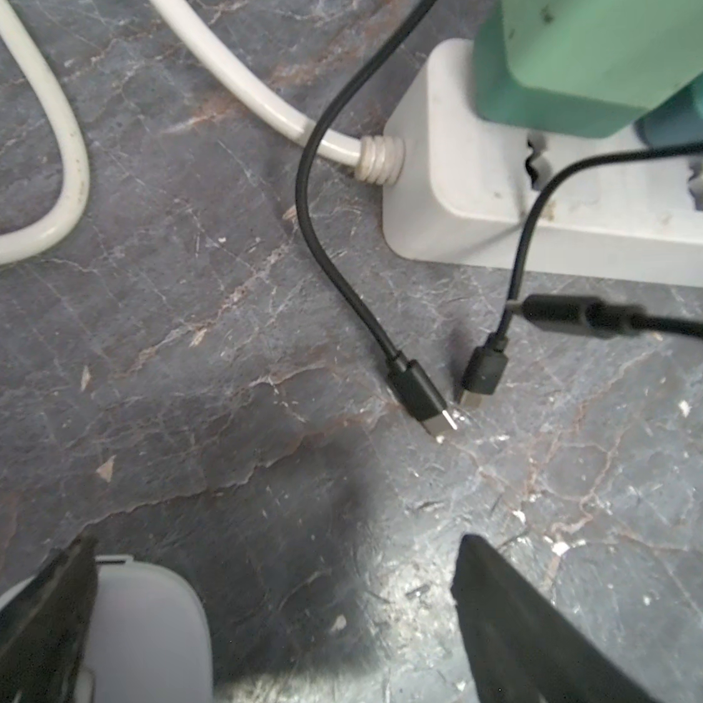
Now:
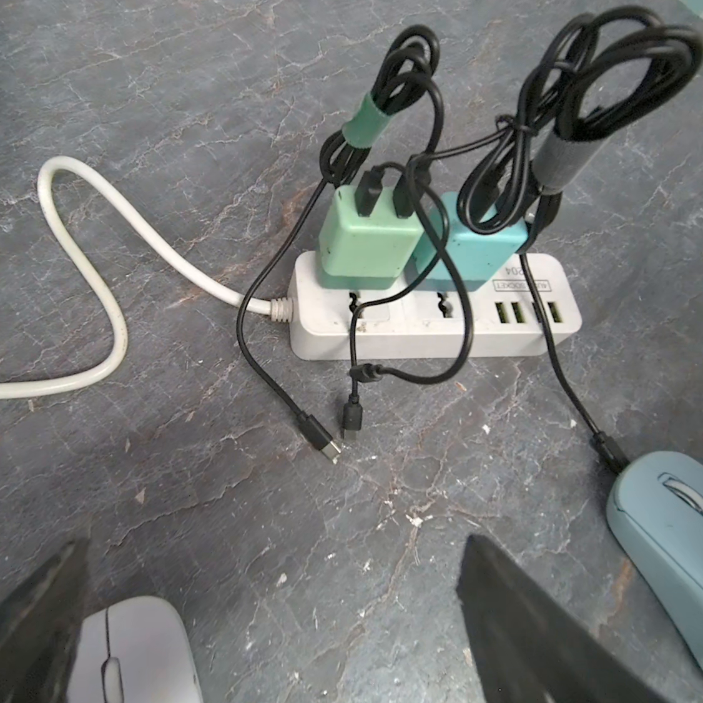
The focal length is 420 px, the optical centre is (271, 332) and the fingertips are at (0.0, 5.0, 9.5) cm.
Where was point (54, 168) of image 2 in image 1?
out of view
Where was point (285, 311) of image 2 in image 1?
[386, 163]
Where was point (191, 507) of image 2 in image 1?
[193, 496]
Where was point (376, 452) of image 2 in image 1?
[507, 431]
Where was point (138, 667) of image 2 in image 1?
out of view
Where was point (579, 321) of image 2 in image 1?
out of view
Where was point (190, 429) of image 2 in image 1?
[198, 360]
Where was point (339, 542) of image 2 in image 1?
[436, 572]
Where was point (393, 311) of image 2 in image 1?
[606, 187]
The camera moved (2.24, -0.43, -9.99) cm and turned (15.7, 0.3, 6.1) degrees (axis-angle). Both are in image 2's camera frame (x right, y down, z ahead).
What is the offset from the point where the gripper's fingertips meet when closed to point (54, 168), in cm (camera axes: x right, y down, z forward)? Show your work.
Match in image 1: out of view, so can't triangulate
Estimated depth ≈ 23.5 cm
Right of the camera ≈ -12.2 cm
Down from the camera ≈ -8.6 cm
From the fingertips = (right, down, depth) - fingertips = (-12.2, -8.6, 23.5) - (0.0, 5.0, 9.5) = (-12.2, -13.6, 14.0) cm
Between the fingers? no
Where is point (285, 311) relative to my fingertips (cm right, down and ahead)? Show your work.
Match in image 1: (386, 163)
Lens distortion: small
Corrected for the turn = (386, 163) rotated by (-15.7, -0.3, -6.1) degrees = (364, 276)
Shift in x = 364 - 285 = 79 px
Pixels from centre = 364 - 271 = 93 px
Depth = (focal length × move right - pixels from centre × move ahead) / shift = (420 × 2.24 - 93 × (-9.99)) / 79 = (940.8 - (-929.07)) / 79 = 1869.87 / 79 = 23.7 cm
Right of the camera = (x - centre x) × depth / focal length = (285 - 271) × 23.7 / 420 = 0.8 cm
Down from the camera = (y - centre y) × depth / focal length = (311 - 332) × 23.7 / 420 = -1.2 cm
From the fingertips = (right, down, depth) - fingertips = (0.8, -1.2, 23.7) - (0.0, 5.0, 9.5) = (0.8, -6.2, 14.2) cm
Between the fingers? no
